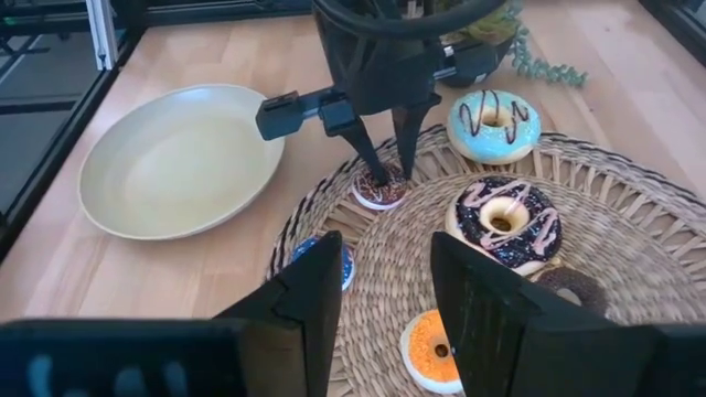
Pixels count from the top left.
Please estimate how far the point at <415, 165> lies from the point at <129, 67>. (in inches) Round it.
17
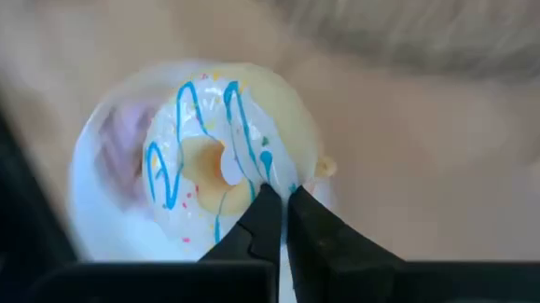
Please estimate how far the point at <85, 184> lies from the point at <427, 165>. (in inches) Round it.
9
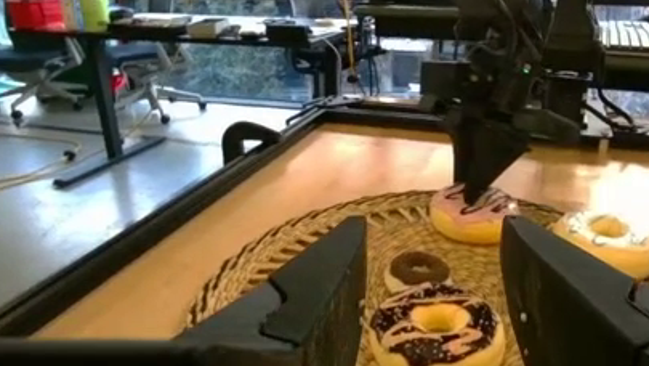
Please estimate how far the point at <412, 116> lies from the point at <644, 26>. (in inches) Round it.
30
